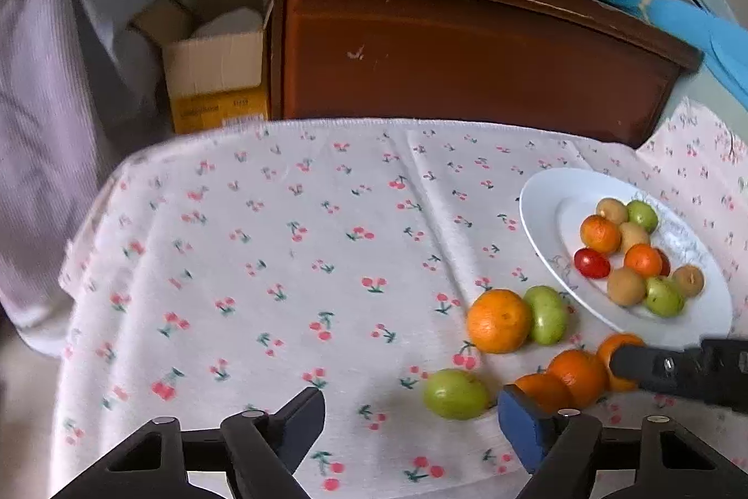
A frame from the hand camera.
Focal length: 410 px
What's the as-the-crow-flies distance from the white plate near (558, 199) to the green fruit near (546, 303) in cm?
about 13.8 cm
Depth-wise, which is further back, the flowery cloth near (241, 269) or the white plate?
the white plate
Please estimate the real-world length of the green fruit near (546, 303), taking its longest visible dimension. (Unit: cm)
about 3.4 cm
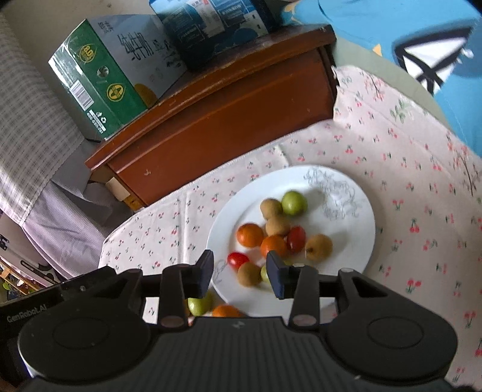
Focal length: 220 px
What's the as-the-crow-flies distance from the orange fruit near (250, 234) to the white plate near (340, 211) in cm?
about 10.8 cm
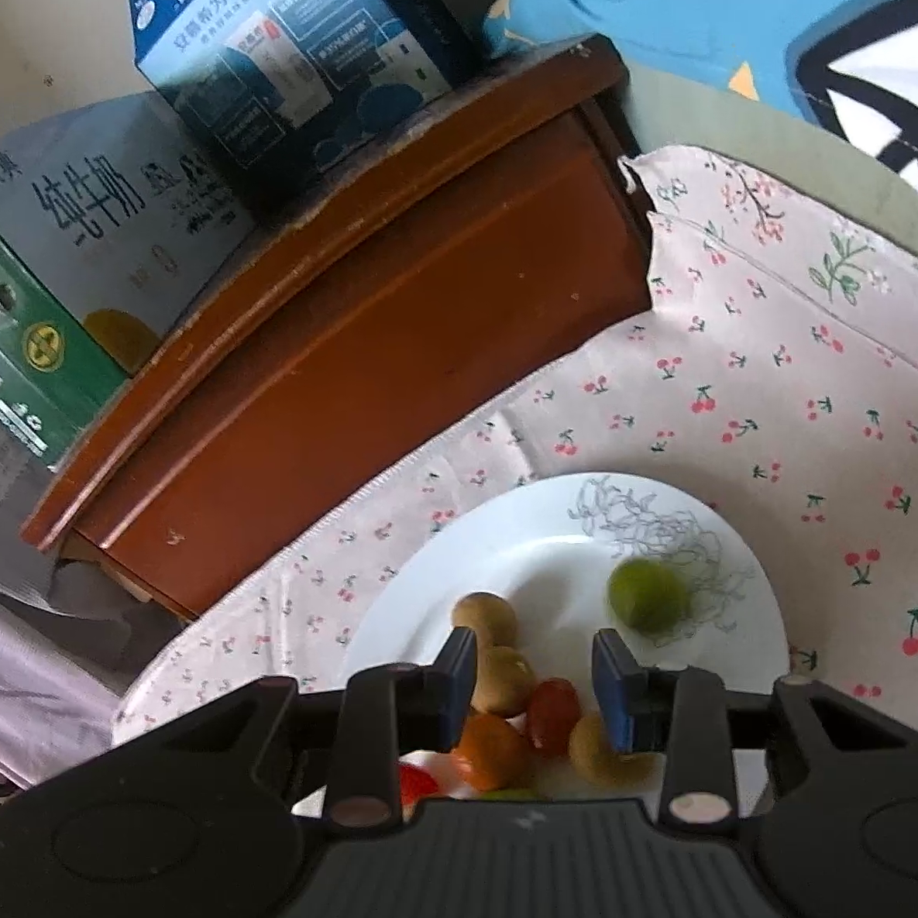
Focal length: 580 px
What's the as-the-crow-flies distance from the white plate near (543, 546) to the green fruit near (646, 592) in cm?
about 7.1 cm
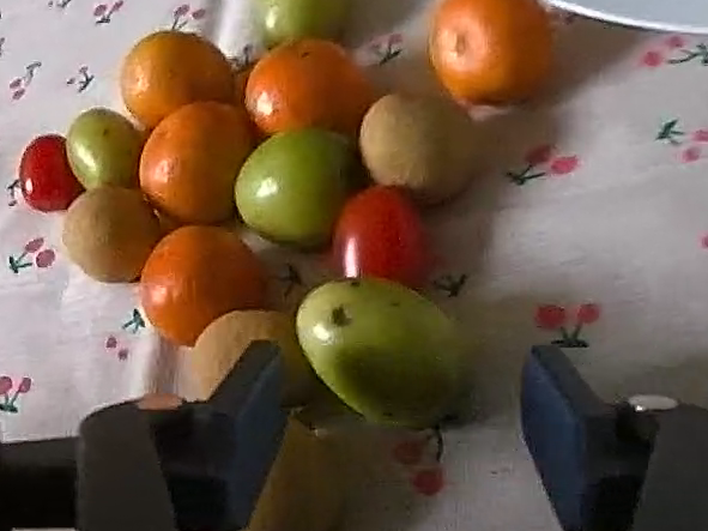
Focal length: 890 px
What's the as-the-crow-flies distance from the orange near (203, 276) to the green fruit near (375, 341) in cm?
about 5.3 cm
